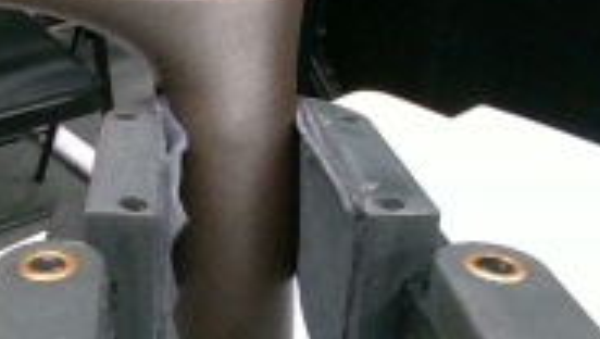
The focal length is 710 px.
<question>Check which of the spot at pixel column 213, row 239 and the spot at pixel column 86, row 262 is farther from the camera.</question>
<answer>the spot at pixel column 213, row 239</answer>
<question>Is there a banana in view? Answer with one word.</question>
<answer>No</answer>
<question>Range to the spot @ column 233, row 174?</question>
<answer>4.0 inches</answer>
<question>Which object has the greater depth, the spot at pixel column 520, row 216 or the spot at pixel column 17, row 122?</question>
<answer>the spot at pixel column 17, row 122</answer>
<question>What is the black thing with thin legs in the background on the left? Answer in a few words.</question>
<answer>Probably a black chair</answer>
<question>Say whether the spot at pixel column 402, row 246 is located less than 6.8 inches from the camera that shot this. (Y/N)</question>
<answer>Y</answer>
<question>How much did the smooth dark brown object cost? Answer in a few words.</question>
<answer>Can't tell from the photo</answer>
